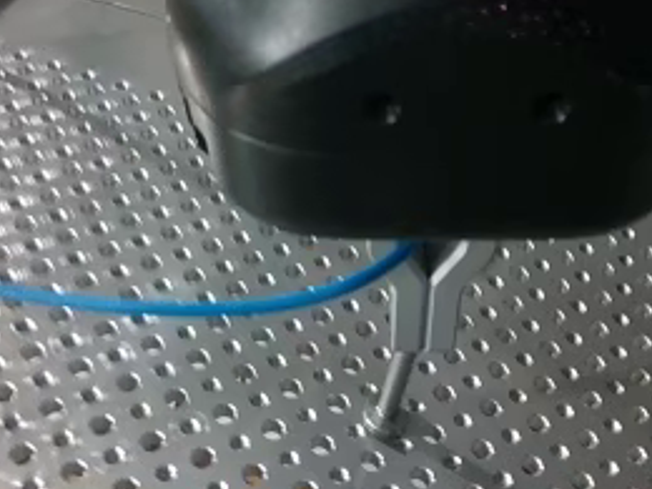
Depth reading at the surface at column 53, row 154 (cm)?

38.3 centimetres

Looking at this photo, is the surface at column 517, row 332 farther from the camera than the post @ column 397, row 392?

Yes

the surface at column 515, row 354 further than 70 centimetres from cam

No

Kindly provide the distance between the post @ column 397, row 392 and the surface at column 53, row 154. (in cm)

21.4 centimetres

